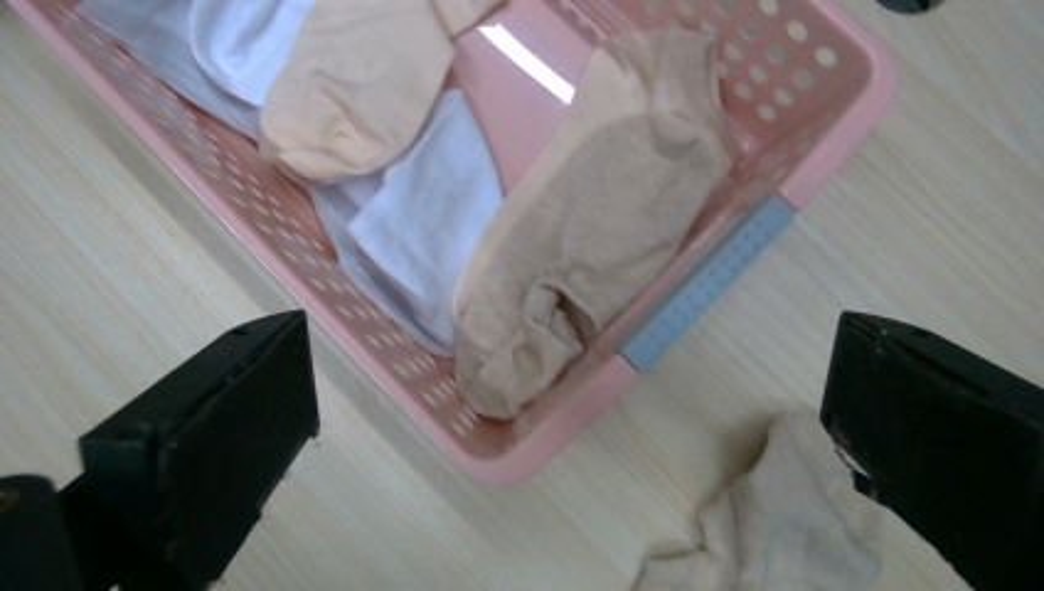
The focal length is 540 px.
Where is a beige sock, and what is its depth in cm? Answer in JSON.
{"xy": [604, 222], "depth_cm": 24.5}
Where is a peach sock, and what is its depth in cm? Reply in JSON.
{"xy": [358, 84], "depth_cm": 25.1}
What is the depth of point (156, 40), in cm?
25.6
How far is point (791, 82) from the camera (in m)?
0.23
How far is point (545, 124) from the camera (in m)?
0.27
